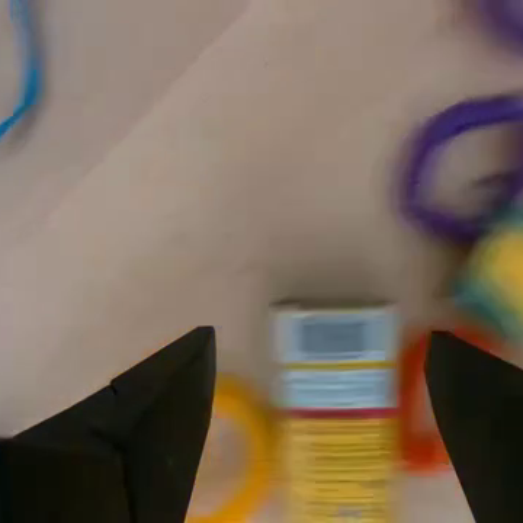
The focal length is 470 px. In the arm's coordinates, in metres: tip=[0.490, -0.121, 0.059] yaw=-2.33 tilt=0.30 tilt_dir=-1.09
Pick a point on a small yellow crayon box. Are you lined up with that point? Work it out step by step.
Small yellow crayon box: pixel (334, 400)
Spot straight below the gripper: (295, 321)
Gap right in the image ≈ 0.012 m
Gap up in the image ≈ -0.024 m
Image right, in the arm's axes = (cos(yaw), sin(yaw)) = (cos(-2.33), sin(-2.33)) = (-0.688, -0.725)
Image up, in the arm's axes = (-sin(yaw), cos(yaw)) = (0.725, -0.688)
Move = gap right × image right + gap up × image up = 0.012 × (-0.688, -0.725) + (-0.024) × (0.725, -0.688) = (-0.026, 0.008) m
Target = tip + move = (0.490, -0.121) + (-0.026, 0.008) = (0.464, -0.113) m
Distance to move = √((-0.026)² + 0.008²) = 0.027 m
Lined up (within 0.02 m)? 0.027 ≥ 0.02, so no
